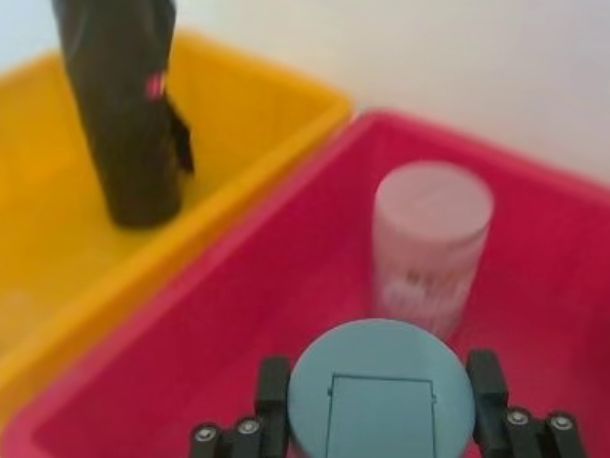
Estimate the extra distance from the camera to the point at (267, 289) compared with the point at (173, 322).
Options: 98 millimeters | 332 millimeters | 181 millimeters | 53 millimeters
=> 53 millimeters
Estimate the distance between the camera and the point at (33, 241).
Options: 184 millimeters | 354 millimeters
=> 354 millimeters
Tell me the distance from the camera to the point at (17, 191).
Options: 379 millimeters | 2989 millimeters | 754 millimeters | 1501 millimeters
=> 379 millimeters
